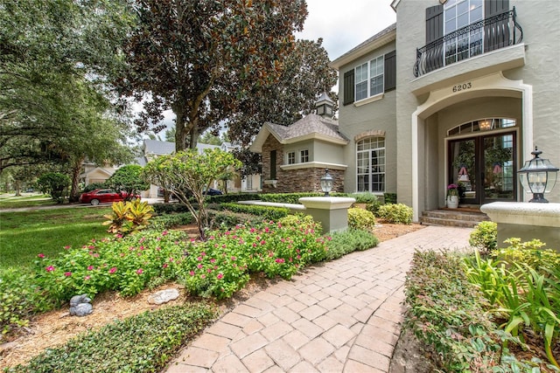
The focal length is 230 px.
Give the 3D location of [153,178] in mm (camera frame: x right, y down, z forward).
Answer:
(-3447, -215, 6254)

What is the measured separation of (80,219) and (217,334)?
11.9 m

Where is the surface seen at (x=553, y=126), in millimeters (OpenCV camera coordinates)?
(7324, -1617, 6145)

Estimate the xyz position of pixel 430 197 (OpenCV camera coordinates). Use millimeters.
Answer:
(6127, 462, 9312)

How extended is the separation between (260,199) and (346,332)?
9523mm

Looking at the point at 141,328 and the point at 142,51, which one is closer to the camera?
the point at 141,328

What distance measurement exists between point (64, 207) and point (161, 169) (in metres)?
16.0

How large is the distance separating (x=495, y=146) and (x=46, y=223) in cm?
1818

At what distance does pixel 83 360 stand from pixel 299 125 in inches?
518

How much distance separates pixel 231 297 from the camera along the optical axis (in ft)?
9.99

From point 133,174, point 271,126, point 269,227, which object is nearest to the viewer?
point 269,227

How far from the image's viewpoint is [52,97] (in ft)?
28.1

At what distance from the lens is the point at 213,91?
1153 cm

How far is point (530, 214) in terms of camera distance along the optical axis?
272cm

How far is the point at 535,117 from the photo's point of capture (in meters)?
6.42

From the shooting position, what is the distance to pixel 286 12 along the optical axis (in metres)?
9.33

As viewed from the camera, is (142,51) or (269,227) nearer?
(269,227)

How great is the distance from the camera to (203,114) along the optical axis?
12930 millimetres

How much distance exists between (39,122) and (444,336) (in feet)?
52.5

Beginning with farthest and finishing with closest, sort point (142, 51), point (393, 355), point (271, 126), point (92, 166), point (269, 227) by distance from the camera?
1. point (92, 166)
2. point (271, 126)
3. point (142, 51)
4. point (269, 227)
5. point (393, 355)

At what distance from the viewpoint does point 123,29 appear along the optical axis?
288 inches

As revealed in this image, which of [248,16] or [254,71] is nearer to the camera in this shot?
[248,16]

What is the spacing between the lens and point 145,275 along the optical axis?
3.23 meters
